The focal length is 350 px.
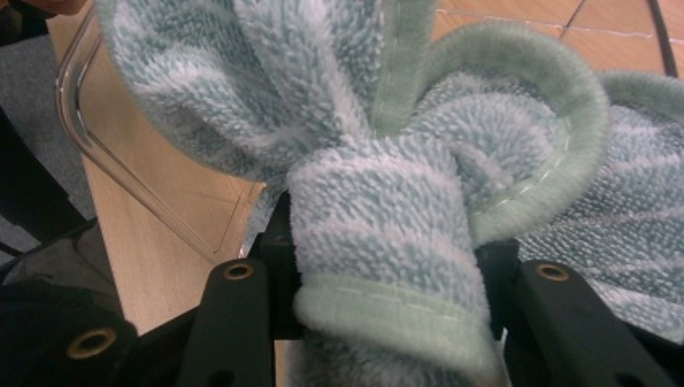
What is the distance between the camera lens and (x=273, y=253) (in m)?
0.073

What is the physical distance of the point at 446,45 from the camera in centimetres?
7.8

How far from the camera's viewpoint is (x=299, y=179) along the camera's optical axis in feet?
0.241

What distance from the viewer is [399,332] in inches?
2.33

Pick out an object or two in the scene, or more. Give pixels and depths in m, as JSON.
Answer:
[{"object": "towel", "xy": [379, 200], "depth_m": 0.066}]

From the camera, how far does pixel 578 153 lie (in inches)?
2.87

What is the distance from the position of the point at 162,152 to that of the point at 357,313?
0.765 ft

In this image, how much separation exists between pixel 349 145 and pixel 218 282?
1.45 inches

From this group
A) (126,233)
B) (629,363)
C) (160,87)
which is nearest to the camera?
(629,363)

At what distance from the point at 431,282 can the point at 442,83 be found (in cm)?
4.6

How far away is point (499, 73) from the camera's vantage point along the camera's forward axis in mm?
79

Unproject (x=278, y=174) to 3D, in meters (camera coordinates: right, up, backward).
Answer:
(-0.016, 0.004, -0.088)

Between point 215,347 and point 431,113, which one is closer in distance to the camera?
point 215,347

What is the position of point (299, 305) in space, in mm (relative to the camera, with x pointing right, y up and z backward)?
(-8, -22, -70)

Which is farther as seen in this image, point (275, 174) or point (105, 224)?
point (105, 224)

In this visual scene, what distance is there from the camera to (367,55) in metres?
0.068

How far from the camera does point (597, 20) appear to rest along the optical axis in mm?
306

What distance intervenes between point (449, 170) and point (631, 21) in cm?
35.8
